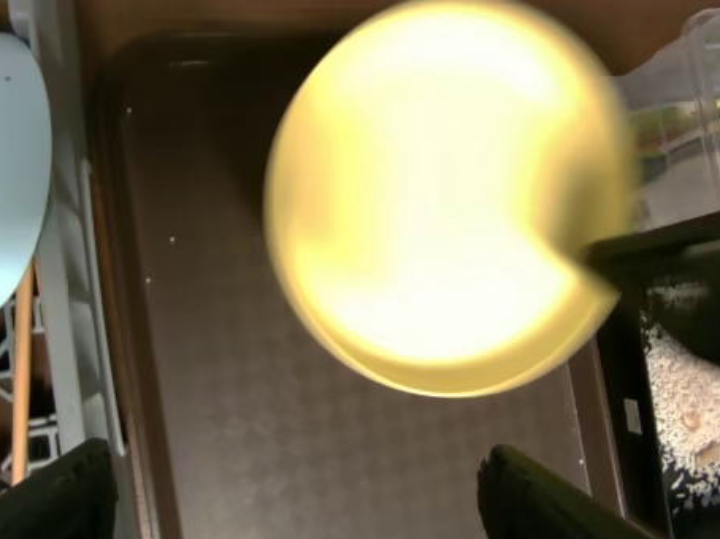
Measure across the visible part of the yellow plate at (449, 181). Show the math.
Physical size ≈ 18.0 cm
Edges: (267, 198), (630, 198)
Size in the image = 630 - 267 = 363 px
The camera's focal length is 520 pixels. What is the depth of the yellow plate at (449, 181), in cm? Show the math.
Distance from the camera = focal length · physical size / size in the image = 520 · 18.0 / 363 = 25.8 cm
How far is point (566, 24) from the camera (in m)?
0.38
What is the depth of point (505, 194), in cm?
26.6
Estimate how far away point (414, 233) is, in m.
0.26
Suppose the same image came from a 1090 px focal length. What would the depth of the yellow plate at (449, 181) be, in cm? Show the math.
Distance from the camera = focal length · physical size / size in the image = 1090 · 18.0 / 363 = 54.0 cm
